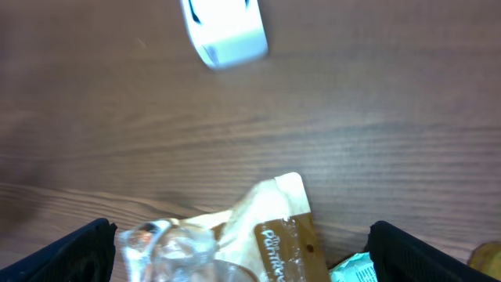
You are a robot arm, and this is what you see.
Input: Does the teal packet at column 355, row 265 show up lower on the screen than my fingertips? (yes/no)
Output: yes
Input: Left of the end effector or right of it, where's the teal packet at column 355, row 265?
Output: right
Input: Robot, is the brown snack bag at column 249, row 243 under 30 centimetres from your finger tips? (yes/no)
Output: yes
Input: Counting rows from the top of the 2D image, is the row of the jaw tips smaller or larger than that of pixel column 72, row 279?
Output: smaller
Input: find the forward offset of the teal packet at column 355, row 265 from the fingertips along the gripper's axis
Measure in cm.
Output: 10 centimetres
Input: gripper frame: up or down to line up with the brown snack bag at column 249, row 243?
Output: down
